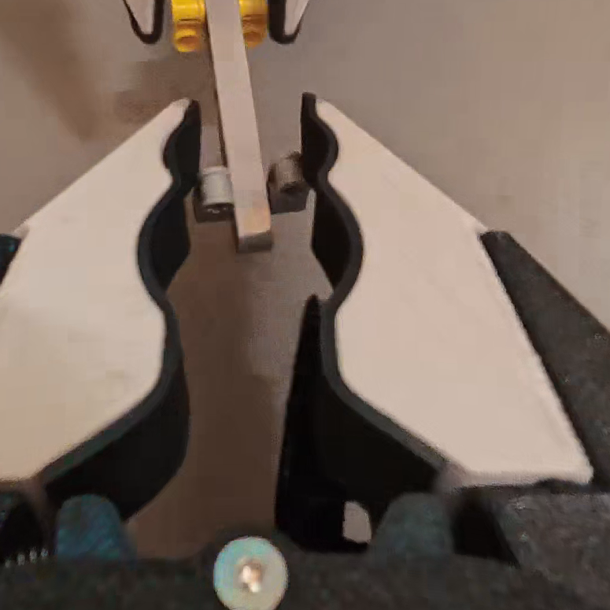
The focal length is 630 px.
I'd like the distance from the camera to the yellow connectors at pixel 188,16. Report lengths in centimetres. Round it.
around 14 centimetres
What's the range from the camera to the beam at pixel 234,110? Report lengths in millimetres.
around 135 millimetres
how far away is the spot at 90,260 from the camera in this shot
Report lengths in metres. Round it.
around 0.09 metres
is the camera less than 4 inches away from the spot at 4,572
yes
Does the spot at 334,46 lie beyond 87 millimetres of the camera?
yes
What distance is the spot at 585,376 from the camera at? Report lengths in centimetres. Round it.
around 8 centimetres
